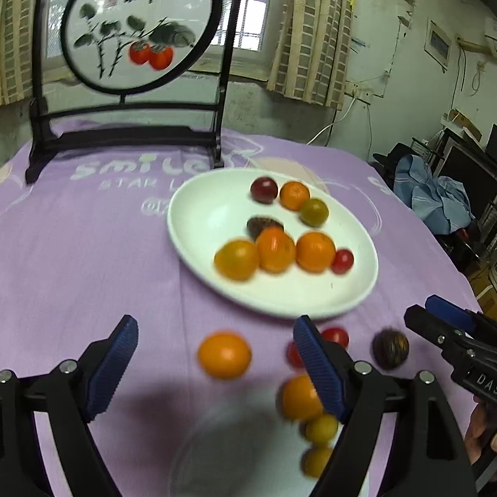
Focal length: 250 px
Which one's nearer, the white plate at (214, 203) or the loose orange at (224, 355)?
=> the loose orange
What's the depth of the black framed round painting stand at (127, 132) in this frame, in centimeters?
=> 38.2 centimeters
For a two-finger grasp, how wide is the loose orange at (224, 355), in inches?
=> 1.5 inches
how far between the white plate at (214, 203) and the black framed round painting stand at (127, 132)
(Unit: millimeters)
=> 228 millimeters
